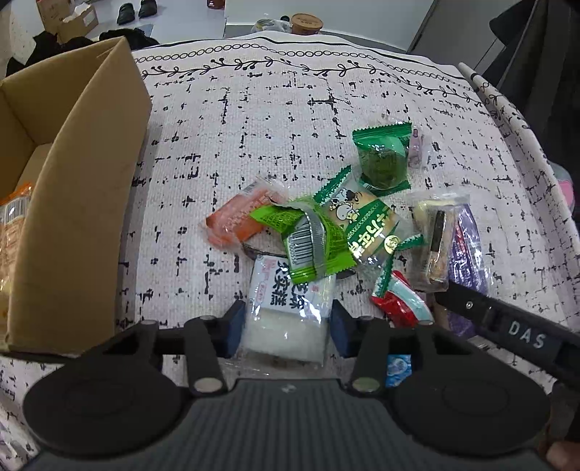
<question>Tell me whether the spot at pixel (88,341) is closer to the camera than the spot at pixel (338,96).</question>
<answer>yes</answer>
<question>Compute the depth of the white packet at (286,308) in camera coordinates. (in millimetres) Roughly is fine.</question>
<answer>about 135mm</answer>
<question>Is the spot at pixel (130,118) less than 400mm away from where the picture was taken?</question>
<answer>yes</answer>
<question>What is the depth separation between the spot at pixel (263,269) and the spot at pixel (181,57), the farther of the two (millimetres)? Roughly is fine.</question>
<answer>about 97mm</answer>
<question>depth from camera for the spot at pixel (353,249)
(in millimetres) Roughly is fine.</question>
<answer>about 163mm</answer>
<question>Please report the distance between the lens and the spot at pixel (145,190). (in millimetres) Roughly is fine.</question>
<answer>about 183mm</answer>
